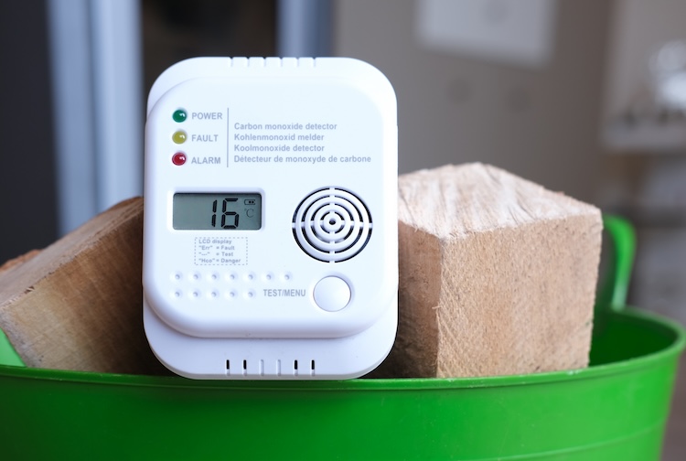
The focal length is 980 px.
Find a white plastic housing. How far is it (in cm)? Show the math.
Position in the image: (302, 214)
Edge pixels: (269, 376), (274, 58)
Size in pixels = √((274 − 269)² + (376 − 58)²) = 318 px
Physical size ≈ 12.0 cm
Depth = focal length × physical size / size in pixels = 980 × 12.0 / 318 = 37.0 cm
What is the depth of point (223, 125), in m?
0.38
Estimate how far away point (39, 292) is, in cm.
39.3
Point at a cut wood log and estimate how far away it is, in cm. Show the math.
Position in the image: (492, 275)
Edge pixels: (488, 374), (494, 167)
Size in pixels = √((494 − 488)² + (374 − 167)²) = 207 px
Physical size ≈ 8.8 cm
Depth = focal length × physical size / size in pixels = 980 × 8.8 / 207 = 41.7 cm
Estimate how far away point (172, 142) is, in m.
0.38
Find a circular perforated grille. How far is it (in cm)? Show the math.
Position in the image: (332, 225)
Edge pixels: (293, 222), (370, 228)
Size in pixels = √((370 − 293)² + (228 − 222)²) = 77 px
Physical size ≈ 2.9 cm
Depth = focal length × physical size / size in pixels = 980 × 2.9 / 77 = 36.9 cm
